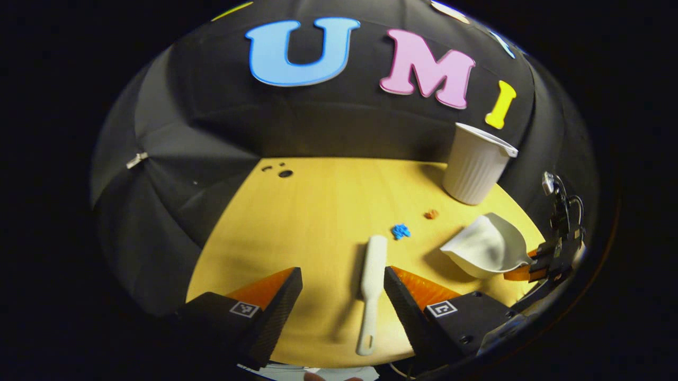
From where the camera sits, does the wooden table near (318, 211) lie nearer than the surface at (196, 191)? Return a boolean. true
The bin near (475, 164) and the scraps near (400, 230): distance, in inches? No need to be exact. 12 inches
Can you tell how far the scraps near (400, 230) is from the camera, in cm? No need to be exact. 35 centimetres
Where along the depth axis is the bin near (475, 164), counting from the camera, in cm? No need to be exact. 34 centimetres
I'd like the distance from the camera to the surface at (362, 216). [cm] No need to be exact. 41 centimetres
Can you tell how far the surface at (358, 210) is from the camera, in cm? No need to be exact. 43 centimetres
